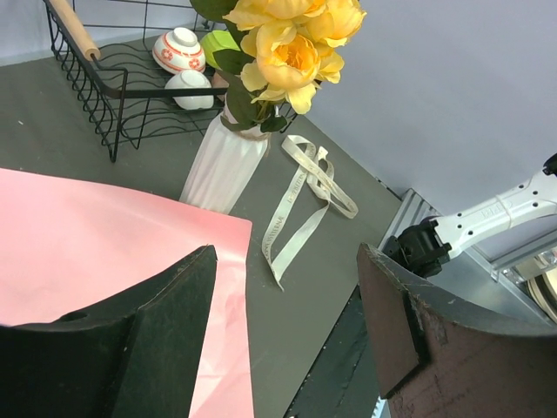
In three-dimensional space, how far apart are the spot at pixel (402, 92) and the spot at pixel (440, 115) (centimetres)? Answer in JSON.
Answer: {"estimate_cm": 10.1}
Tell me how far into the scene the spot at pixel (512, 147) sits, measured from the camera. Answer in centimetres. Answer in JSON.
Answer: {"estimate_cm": 73.5}
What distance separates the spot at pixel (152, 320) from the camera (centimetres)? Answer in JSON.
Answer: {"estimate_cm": 8.0}
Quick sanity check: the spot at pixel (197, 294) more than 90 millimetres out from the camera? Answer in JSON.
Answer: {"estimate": true}
